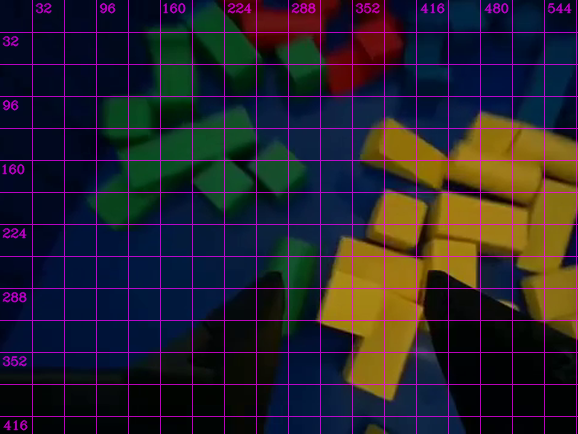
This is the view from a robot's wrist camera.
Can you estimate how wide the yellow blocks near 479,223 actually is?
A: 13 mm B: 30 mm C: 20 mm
B: 30 mm

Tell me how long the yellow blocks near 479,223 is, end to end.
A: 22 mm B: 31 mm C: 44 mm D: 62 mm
D: 62 mm

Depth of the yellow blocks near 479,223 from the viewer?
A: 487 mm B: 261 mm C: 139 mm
B: 261 mm

